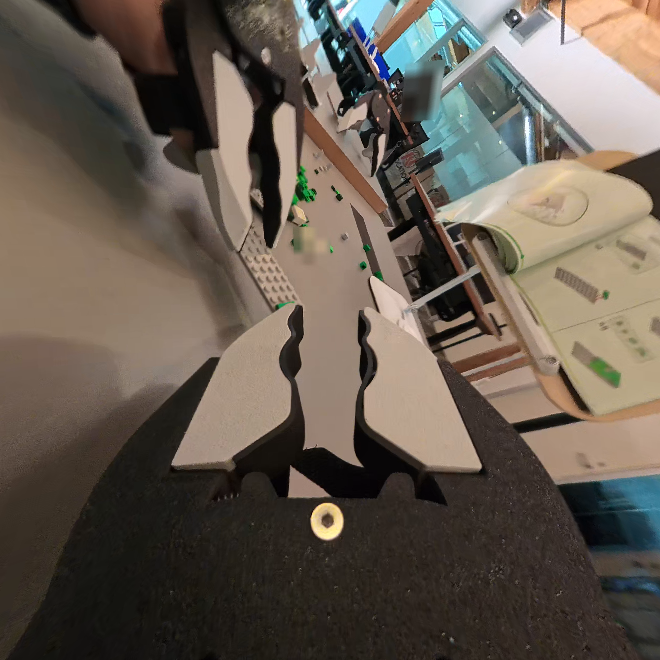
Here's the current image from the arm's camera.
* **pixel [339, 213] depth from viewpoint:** 47 cm
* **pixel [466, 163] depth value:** 426 cm
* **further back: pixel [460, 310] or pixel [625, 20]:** pixel [625, 20]
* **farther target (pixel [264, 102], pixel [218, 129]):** pixel [264, 102]
